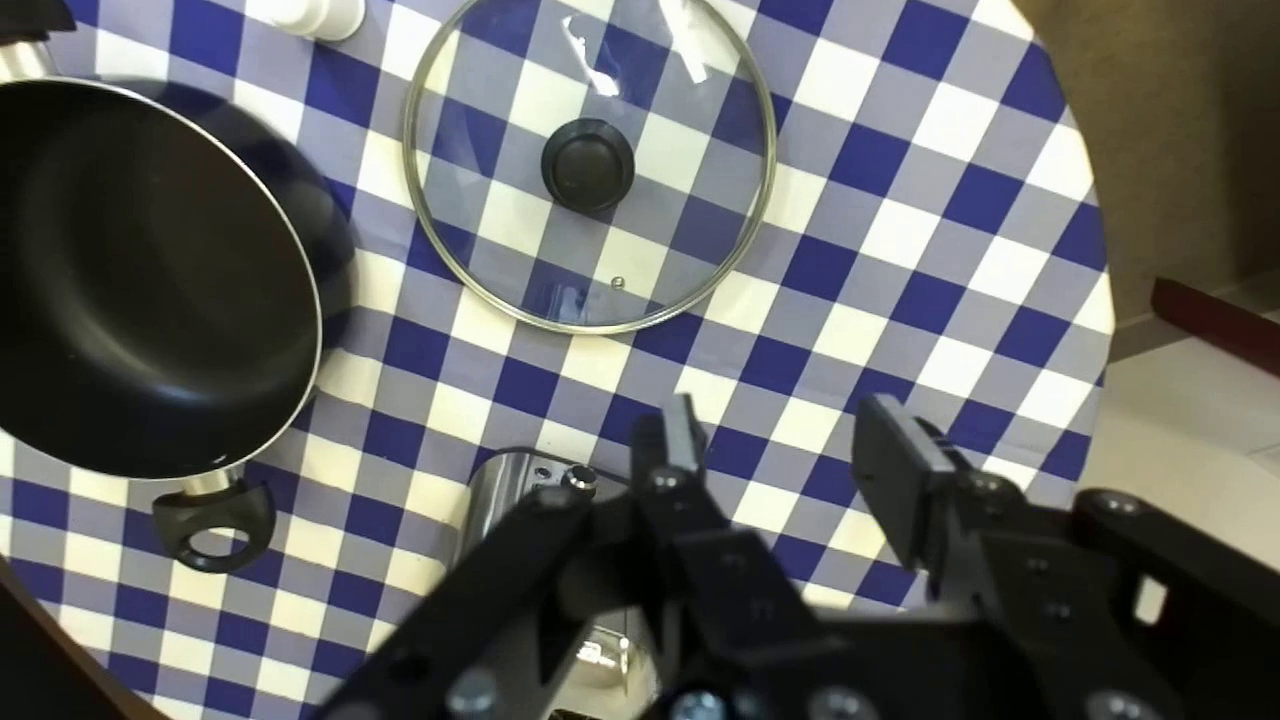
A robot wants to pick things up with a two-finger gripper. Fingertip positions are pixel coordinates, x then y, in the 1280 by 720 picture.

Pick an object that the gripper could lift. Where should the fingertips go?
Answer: [[536, 129], [642, 192]]

